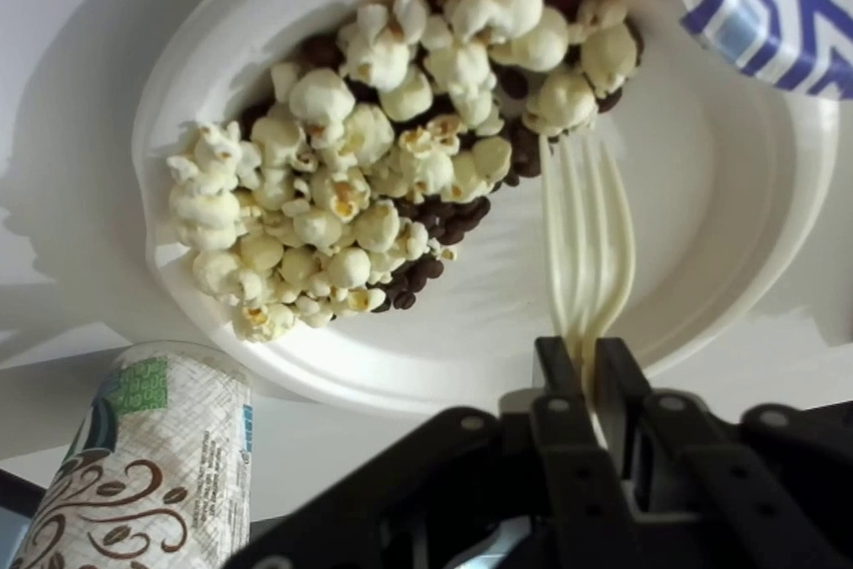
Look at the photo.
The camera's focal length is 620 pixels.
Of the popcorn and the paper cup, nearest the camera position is the popcorn.
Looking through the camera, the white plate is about twenty-eight centimetres away.
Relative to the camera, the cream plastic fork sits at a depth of seventeen centimetres.
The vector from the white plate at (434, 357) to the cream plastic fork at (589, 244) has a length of thirteen centimetres.
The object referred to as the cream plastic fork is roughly six centimetres long.
